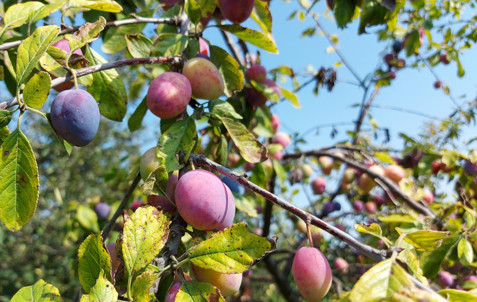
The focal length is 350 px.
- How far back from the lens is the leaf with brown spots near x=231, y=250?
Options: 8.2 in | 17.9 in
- 8.2 in
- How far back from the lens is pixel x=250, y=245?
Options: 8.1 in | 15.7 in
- 8.1 in
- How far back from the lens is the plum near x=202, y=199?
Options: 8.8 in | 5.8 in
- 8.8 in
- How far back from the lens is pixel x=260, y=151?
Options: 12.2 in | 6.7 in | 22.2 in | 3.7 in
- 12.2 in
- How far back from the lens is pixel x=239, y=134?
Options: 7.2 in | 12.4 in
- 12.4 in
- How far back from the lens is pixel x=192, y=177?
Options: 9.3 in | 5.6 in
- 9.3 in
